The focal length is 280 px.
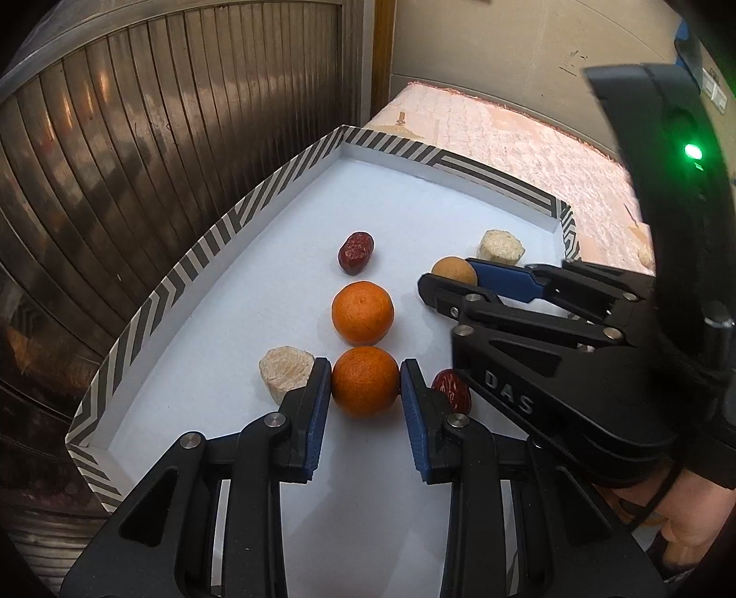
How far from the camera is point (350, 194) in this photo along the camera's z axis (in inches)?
8.82

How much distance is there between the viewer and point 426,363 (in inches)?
5.78

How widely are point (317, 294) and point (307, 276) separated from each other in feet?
0.050

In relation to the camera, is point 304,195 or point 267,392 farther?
point 304,195

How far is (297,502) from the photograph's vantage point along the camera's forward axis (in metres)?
0.106

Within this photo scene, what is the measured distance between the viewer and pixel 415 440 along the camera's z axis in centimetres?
8.3

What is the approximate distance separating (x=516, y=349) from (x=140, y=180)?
0.980 feet

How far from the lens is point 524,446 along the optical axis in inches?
2.63

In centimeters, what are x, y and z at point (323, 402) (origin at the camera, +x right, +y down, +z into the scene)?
(-1.5, 3.7, 9.7)

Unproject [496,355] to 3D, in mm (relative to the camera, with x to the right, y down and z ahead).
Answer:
(41, 17, 79)

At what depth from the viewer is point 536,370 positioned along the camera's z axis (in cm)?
7.3

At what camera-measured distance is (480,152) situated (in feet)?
0.979

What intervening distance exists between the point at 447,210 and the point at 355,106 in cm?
55.8

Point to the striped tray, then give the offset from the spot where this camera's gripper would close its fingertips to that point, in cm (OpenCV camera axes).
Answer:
(221, 226), offset (-8.8, -8.1, 2.4)

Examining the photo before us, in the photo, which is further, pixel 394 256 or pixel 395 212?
pixel 395 212

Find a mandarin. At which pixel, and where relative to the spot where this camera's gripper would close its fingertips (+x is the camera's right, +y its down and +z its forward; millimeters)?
(366, 382), offset (1, -2, -19)

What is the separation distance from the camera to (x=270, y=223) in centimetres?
20.1

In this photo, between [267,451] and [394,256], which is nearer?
[267,451]

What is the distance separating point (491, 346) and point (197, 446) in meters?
0.094
